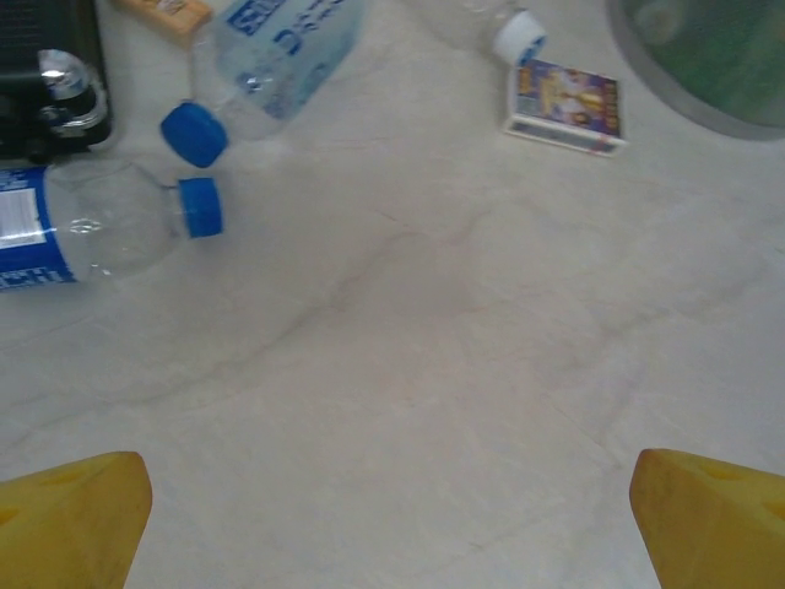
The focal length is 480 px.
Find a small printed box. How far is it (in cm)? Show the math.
Position in the image: (559, 104)
Edges: (508, 93), (620, 119)
Apparent span = sqrt((620 - 508)**2 + (119 - 93)**2) = 115 px
Actual span ~ 8.5 cm
Depth = focal length * actual span / apparent span = 480 * 8.5 / 115 = 35.5 cm
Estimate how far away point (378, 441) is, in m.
0.26
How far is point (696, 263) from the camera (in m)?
0.34
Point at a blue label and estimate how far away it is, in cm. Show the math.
Position in the image: (31, 258)
Edges: (23, 170), (37, 283)
Apparent span = sqrt((37 - 23)**2 + (283 - 170)**2) = 114 px
Actual span ~ 5.0 cm
Depth = focal length * actual span / apparent span = 480 * 5.0 / 114 = 21.1 cm
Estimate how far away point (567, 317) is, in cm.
30.3
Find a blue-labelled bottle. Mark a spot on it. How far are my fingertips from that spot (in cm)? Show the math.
Where the fingertips would meet: at (389, 478), depth ~ 9.3 cm
Blue-labelled bottle: at (80, 221), depth ~ 21.2 cm
Forward = object depth - fingertip depth = 21.2 - 9.3 = 11.9 cm
Right of the fingertips ~ -13.7 cm
Down from the fingertips ~ -6.8 cm
Total distance = sqrt(forward**2 + right**2 + down**2) = sqrt(11.9**2 + (-13.7)**2 + (-6.8)**2) = 19.4 cm
